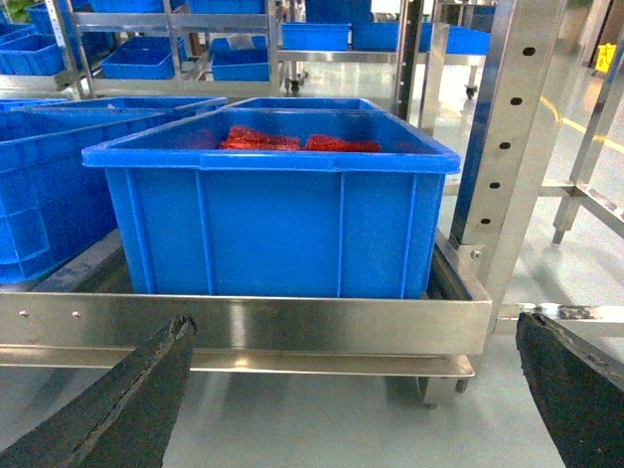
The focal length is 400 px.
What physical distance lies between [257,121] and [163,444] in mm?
786

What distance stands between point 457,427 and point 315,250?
48.6cm

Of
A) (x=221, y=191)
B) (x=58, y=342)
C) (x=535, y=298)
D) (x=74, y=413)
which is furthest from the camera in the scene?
(x=535, y=298)

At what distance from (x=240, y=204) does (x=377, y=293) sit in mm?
173

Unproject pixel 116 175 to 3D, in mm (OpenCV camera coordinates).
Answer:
(-186, -56, 383)

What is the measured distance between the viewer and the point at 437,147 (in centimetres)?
40.9

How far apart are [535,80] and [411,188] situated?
0.642 feet

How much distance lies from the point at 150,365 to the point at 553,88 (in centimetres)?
53.8

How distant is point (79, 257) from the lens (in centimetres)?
49.6

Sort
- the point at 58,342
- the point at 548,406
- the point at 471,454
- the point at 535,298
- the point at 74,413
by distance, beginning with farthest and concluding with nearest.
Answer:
the point at 535,298, the point at 471,454, the point at 58,342, the point at 548,406, the point at 74,413

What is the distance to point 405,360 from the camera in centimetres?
46.0

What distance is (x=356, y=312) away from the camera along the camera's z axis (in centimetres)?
42.1

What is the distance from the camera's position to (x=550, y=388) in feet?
0.285

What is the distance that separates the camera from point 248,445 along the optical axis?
652mm

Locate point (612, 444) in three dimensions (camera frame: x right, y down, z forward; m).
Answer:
(0.056, 0.039, 0.072)

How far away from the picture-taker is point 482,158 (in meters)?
0.472

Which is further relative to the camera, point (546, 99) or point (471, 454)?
point (471, 454)

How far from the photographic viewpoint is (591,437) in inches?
3.01

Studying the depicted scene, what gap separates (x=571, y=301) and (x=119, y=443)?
1.150m

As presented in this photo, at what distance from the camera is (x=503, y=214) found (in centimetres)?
50.7

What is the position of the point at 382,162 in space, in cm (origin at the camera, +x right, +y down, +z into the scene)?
(6.3, -6.4, 35.9)

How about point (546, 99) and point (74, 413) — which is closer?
point (74, 413)
